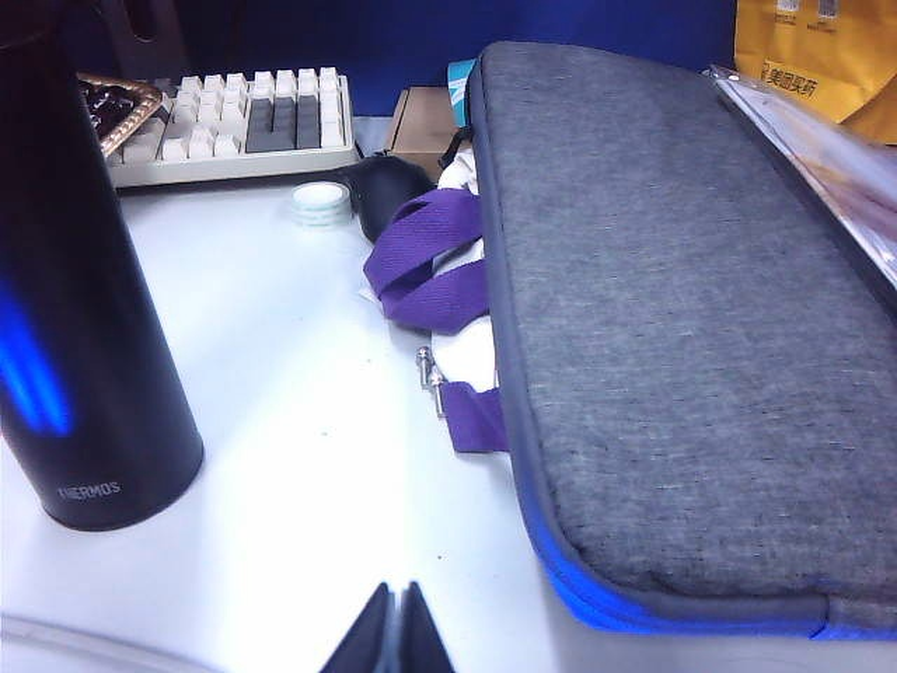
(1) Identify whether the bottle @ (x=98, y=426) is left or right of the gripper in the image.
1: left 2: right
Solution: 1
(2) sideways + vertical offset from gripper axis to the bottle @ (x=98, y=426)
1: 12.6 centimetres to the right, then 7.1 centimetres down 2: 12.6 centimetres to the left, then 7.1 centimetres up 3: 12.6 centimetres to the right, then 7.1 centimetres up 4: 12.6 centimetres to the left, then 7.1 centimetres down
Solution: 4
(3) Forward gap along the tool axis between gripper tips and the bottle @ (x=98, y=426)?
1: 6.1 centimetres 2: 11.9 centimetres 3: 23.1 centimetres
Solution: 2
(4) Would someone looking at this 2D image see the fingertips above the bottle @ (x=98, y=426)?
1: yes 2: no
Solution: 2
